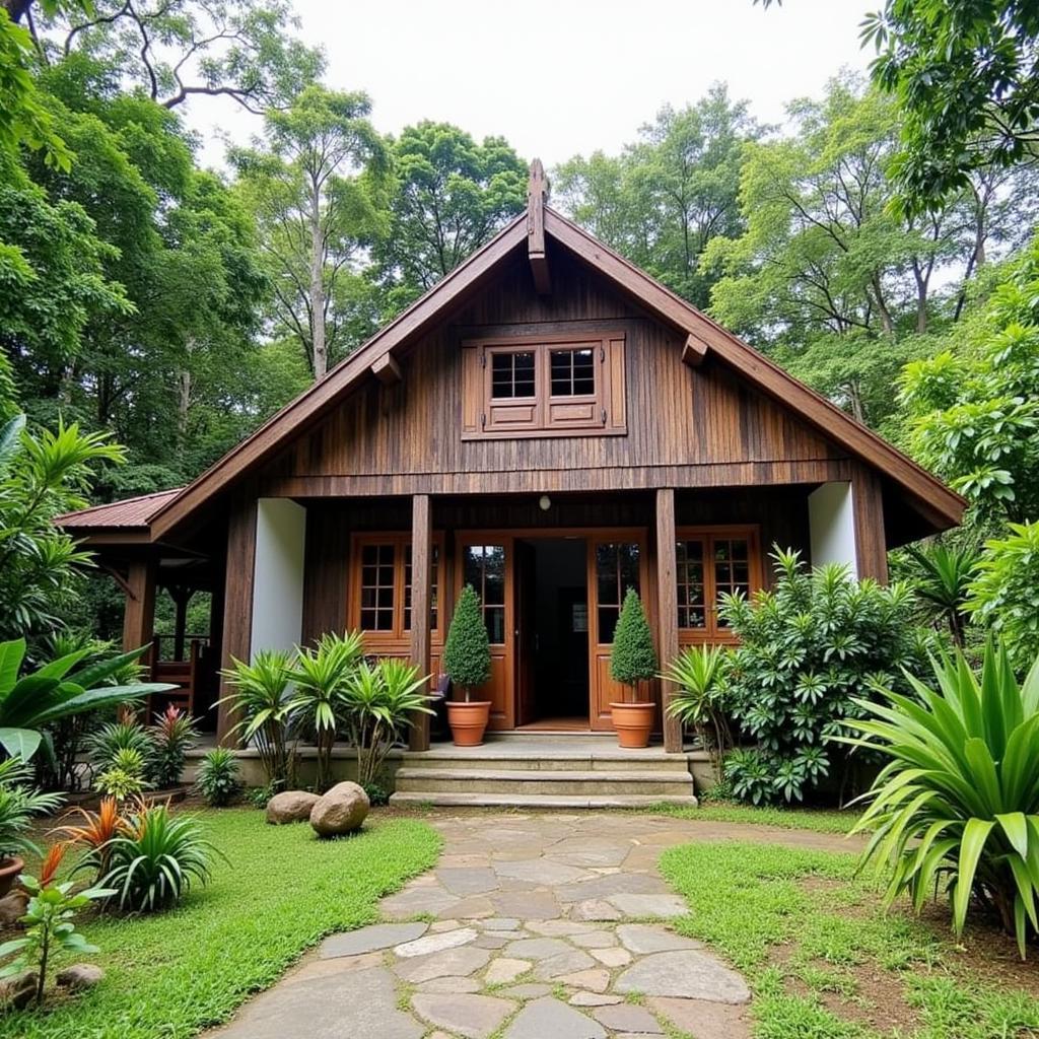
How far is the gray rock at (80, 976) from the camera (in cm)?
255.3
